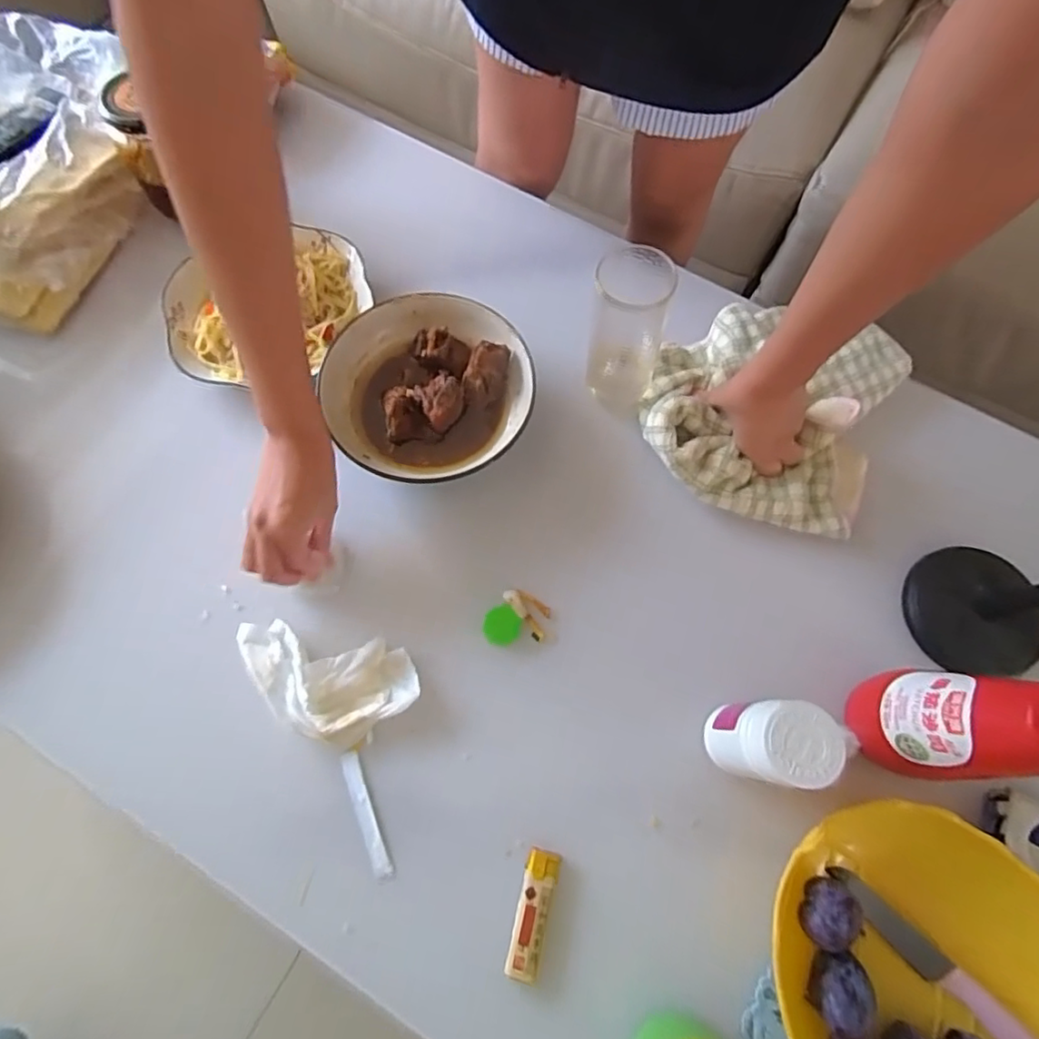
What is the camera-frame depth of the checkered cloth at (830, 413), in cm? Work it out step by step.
Edge pixels: (641, 397), (865, 480)
True span across the view ≈ 22.1 cm
Span in the image = √((865 − 641)² + (480 − 397)²) = 239 px
Focal length ≈ 580 px
Distance from the camera = focal length × true span / span in the image = 580 × 22.1 / 239 = 53.6 cm
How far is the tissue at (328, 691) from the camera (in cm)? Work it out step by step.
Edge pixels: (240, 654), (420, 690)
True span across the view ≈ 14.4 cm
Span in the image = √((420 − 240)² + (690 − 654)²) = 184 px
Distance from the camera = focal length × true span / span in the image = 580 × 14.4 / 184 = 45.4 cm
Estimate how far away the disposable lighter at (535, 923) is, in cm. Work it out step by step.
Edge pixels: (546, 850), (517, 981)
True span across the view ≈ 9.6 cm
Span in the image = √((546 − 517)² + (981 − 850)²) = 134 px
Distance from the camera = focal length × true span / span in the image = 580 × 9.6 / 134 = 41.6 cm
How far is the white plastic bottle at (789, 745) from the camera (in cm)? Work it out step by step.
Edge pixels: (704, 724), (853, 754)
True span across the view ≈ 10.8 cm
Span in the image = √((853 − 704)² + (754 − 724)²) = 152 px
Distance from the camera = focal length × true span / span in the image = 580 × 10.8 / 152 = 41.2 cm
